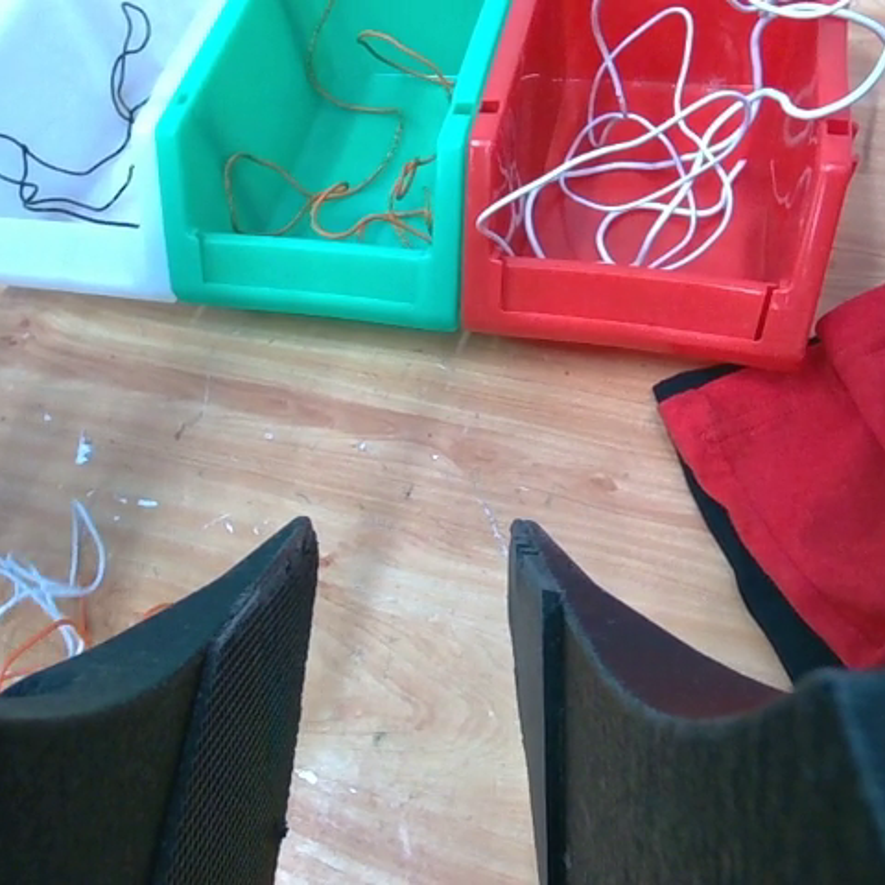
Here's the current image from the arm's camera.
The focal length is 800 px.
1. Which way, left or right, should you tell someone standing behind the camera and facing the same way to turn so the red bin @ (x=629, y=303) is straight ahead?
Right
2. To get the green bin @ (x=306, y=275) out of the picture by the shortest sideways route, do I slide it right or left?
Left
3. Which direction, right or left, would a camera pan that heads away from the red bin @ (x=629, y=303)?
Left
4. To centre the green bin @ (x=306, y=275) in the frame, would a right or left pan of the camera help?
Left
